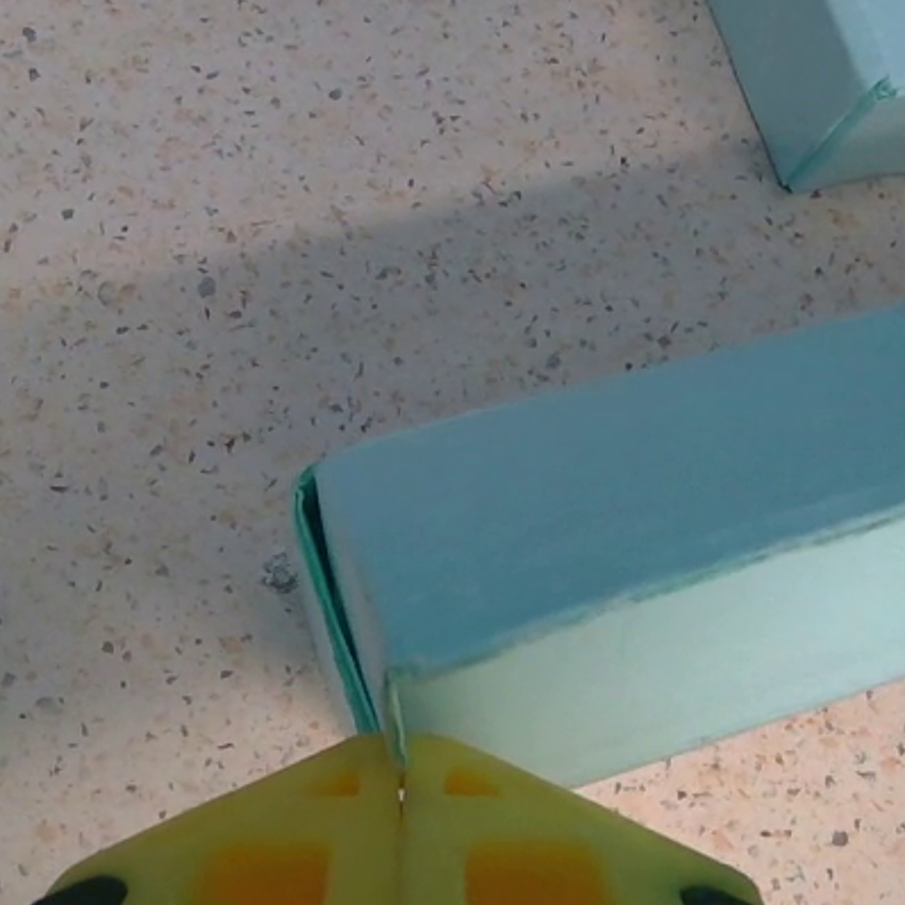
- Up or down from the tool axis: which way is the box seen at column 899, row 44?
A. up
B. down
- A.
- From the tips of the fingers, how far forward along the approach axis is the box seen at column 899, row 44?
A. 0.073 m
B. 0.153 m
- B.
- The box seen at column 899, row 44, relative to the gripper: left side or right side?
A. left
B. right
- B.
